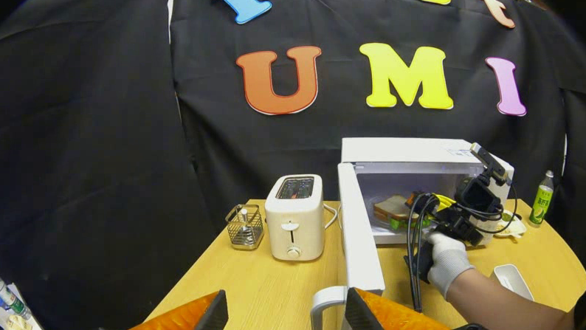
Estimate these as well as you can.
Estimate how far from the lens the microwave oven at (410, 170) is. roughly 0.427 metres
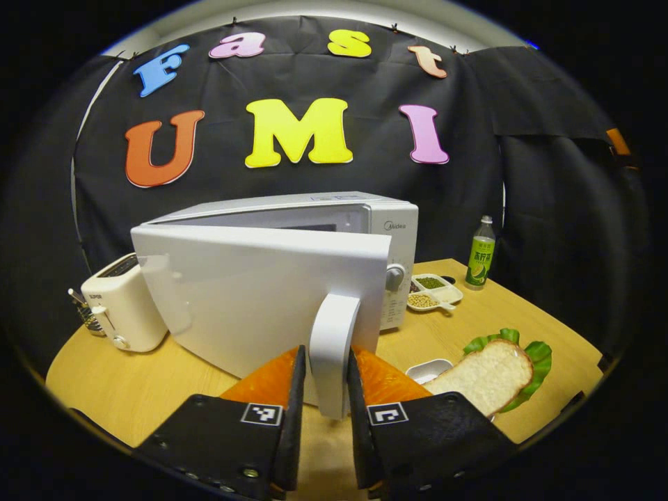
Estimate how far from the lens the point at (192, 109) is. roughly 0.462 metres
